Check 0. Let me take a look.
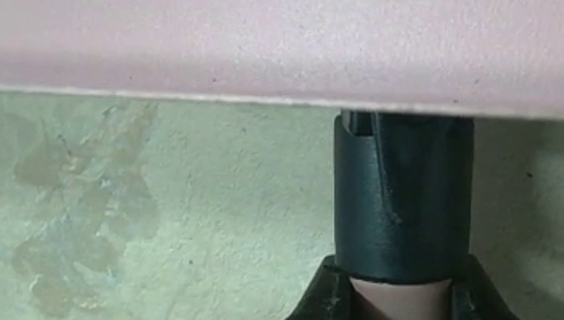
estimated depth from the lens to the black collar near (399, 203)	11 cm
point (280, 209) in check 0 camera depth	17 cm
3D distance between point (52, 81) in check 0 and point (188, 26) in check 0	2 cm
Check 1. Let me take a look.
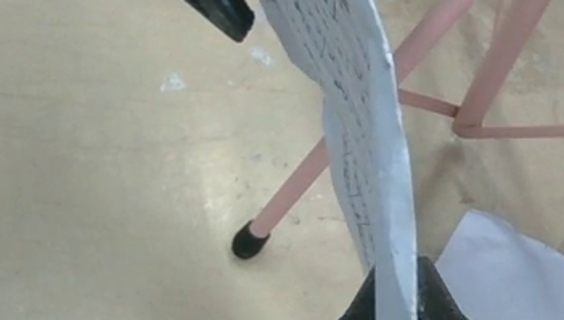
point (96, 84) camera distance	54 cm
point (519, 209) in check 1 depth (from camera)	50 cm
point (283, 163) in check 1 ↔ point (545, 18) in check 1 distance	27 cm
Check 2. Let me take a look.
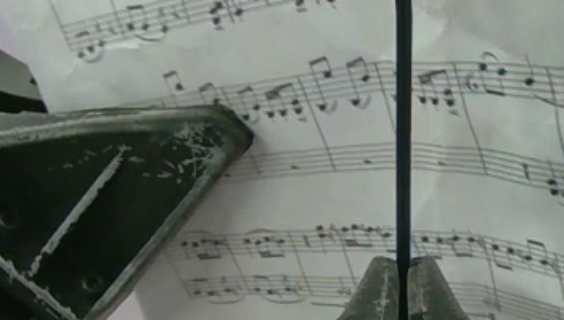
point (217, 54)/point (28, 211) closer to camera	point (217, 54)
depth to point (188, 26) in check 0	10 cm
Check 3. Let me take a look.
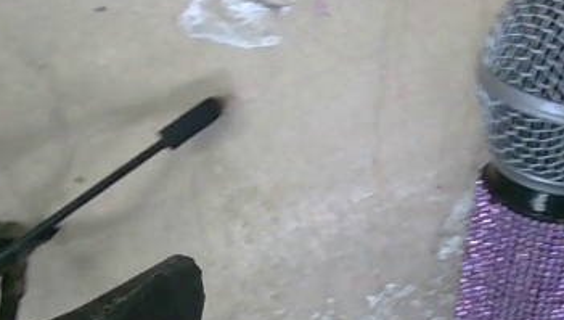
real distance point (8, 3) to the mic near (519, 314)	20 cm
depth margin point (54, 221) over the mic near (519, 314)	5 cm
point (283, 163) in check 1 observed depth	51 cm
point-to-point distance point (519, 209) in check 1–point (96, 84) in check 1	32 cm
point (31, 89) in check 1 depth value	53 cm
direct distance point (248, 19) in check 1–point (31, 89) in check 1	33 cm
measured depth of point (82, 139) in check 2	20 cm
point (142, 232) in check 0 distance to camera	19 cm
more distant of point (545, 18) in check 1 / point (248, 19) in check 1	point (545, 18) in check 1
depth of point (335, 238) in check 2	19 cm
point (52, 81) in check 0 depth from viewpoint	10 cm
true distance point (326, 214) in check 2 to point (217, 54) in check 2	5 cm
